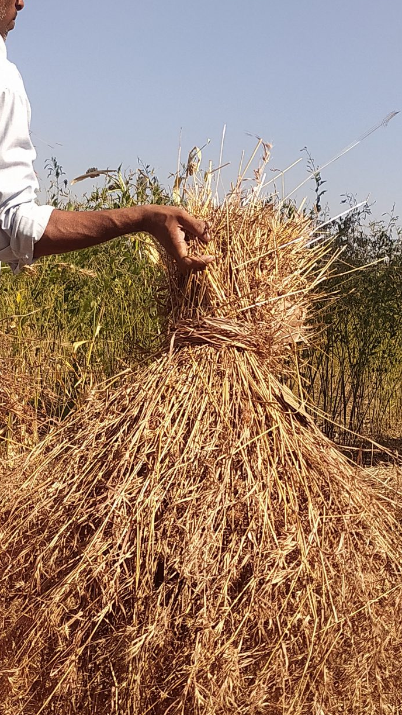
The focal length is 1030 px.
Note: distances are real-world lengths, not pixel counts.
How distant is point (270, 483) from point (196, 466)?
15cm

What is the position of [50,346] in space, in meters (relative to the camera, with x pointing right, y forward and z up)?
(-0.63, 4.26, 0.05)

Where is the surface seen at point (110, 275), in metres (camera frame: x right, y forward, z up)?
(-0.50, 5.66, 0.45)

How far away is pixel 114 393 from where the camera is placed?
7.42 ft

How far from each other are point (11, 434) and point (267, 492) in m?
1.13

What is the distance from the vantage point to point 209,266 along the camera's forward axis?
221cm

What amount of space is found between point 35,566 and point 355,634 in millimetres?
651

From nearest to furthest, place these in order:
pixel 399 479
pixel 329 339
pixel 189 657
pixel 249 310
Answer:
pixel 189 657
pixel 249 310
pixel 399 479
pixel 329 339

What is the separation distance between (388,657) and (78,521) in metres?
0.69

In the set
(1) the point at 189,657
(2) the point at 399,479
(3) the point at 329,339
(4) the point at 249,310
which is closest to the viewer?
(1) the point at 189,657

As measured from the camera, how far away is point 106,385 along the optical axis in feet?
7.72

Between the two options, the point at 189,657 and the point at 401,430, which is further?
the point at 401,430

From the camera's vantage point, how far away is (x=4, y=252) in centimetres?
226

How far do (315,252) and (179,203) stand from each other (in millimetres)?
327

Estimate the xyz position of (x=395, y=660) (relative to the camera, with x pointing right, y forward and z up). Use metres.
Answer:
(0.40, 2.11, -0.62)

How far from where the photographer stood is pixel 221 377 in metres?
2.18

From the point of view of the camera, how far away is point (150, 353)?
7.67 feet

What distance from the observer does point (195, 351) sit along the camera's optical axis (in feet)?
7.23

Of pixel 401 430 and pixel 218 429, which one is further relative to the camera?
pixel 401 430

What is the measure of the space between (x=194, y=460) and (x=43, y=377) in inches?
57.9

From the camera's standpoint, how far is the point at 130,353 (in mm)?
2564

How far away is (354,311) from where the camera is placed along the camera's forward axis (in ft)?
23.7
